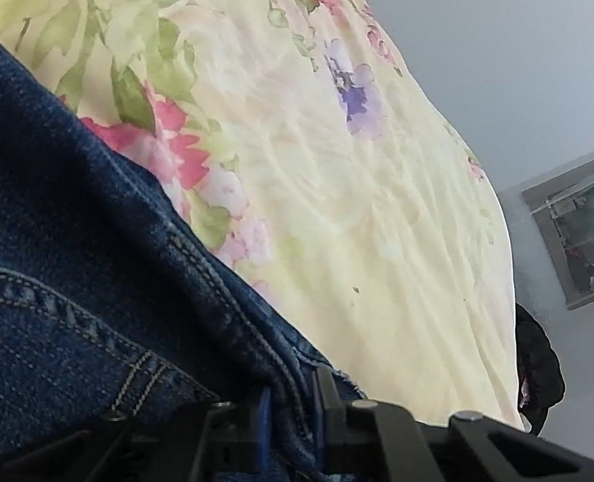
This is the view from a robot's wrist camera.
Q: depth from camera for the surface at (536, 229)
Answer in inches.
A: Estimated at 76.8 inches.
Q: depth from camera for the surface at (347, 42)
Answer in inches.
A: Estimated at 16.4 inches.
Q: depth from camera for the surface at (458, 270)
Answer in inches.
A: Estimated at 15.3 inches.
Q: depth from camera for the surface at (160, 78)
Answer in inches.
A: Estimated at 6.6 inches.
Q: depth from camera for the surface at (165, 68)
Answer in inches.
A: Estimated at 6.8 inches.
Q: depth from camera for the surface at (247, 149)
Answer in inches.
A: Estimated at 7.9 inches.
